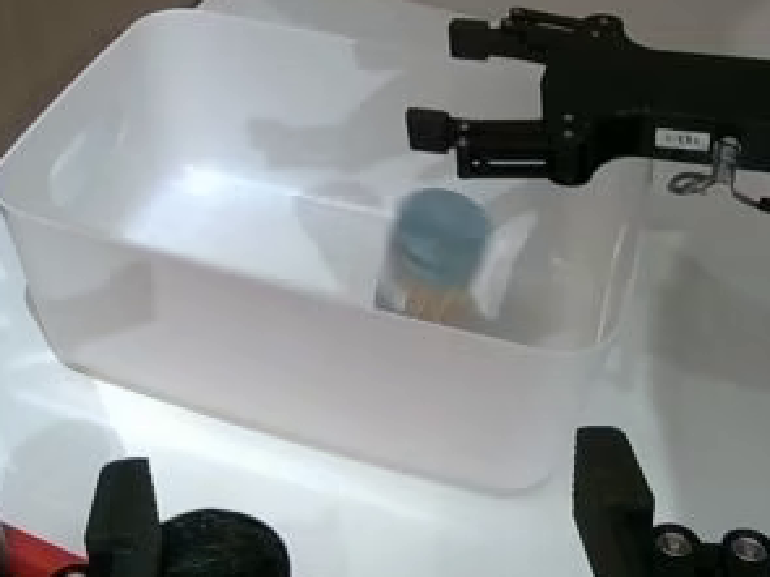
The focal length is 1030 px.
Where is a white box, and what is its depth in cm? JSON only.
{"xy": [199, 204], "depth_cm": 64.5}
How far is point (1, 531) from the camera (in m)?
0.363
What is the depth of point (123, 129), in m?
0.608
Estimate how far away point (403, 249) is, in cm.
58.3
